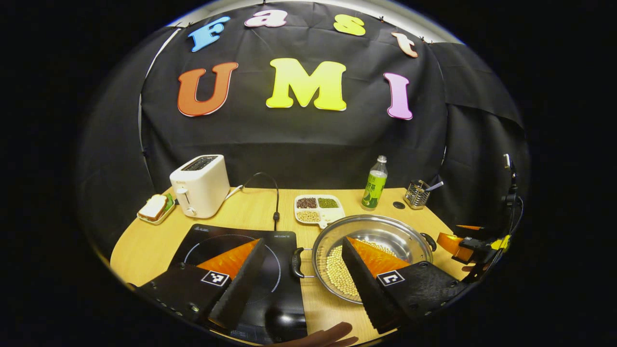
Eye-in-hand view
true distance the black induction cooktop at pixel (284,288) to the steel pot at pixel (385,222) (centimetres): 28.7
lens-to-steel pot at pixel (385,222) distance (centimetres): 33.3
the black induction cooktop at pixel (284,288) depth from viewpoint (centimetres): 19.2
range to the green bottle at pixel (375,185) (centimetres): 43.5
